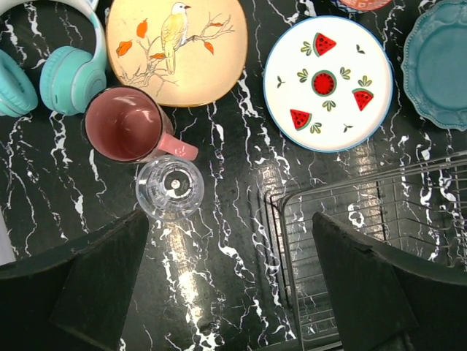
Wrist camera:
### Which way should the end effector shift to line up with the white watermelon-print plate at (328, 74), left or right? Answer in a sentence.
Horizontally, the white watermelon-print plate at (328, 74) is offset from the gripper to the right.

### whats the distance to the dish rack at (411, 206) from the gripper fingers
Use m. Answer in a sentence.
Distance from the claw tips to the dish rack at (411, 206) is estimated at 0.449 m.

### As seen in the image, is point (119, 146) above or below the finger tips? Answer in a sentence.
Point (119, 146) appears above the finger tips in the image.

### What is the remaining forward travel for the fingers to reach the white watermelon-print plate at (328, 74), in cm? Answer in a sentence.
For the fingertips to be even with the white watermelon-print plate at (328, 74), the arm must advance 33.1 cm.

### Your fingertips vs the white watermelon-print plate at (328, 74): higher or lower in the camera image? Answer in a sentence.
In the camera image, the fingertips appear lower than the white watermelon-print plate at (328, 74).

